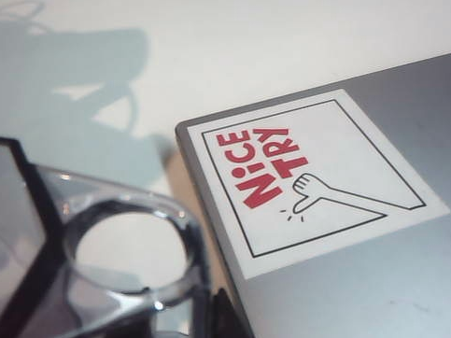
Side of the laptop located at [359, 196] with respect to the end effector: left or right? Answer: right
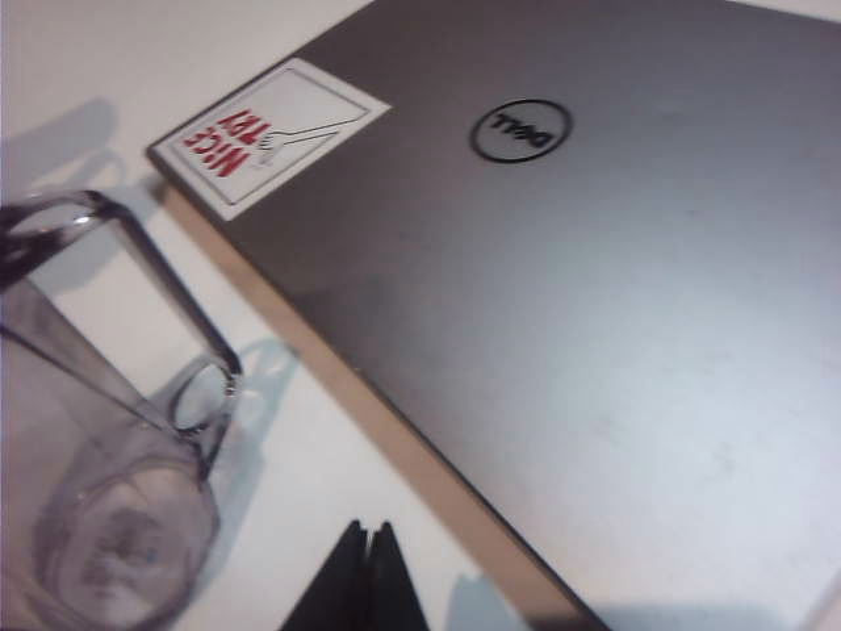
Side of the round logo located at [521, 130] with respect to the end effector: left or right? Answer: right
